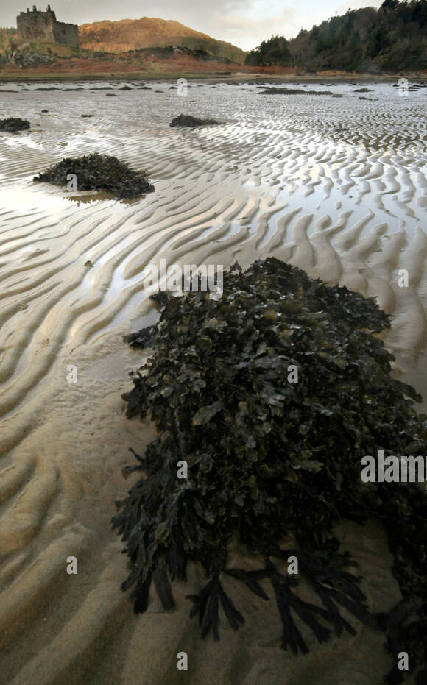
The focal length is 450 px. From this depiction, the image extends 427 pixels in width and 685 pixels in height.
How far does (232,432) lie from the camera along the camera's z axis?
2.01m

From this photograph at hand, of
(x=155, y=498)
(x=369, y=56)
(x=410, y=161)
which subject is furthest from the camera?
(x=369, y=56)

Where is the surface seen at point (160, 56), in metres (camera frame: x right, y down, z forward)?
(-7.26, -39.06, 57.82)

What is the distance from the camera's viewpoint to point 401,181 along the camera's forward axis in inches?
271

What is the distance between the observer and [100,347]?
3.11 meters

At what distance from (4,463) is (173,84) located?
38880 millimetres

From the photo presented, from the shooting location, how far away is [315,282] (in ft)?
11.8

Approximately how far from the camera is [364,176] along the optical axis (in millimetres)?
7137

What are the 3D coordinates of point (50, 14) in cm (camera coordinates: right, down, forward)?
(-2633, -5316, 6703)

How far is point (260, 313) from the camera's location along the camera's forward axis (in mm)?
2504

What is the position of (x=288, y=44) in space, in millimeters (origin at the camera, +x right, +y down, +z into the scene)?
(10083, -40410, 58491)

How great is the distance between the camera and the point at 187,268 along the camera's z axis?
4.22 m

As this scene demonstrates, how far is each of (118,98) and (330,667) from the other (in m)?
24.5

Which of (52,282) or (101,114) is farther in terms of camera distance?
(101,114)

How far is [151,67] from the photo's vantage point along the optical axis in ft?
164

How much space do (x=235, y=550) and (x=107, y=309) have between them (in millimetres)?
2197

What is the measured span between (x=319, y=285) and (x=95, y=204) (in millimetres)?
3536

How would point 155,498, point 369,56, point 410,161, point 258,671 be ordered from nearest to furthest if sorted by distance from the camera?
1. point 258,671
2. point 155,498
3. point 410,161
4. point 369,56

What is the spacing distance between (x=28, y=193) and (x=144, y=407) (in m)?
4.82

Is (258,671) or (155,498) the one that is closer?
(258,671)

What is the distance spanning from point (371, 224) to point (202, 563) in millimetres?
4400

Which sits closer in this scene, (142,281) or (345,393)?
(345,393)

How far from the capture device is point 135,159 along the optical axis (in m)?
8.28
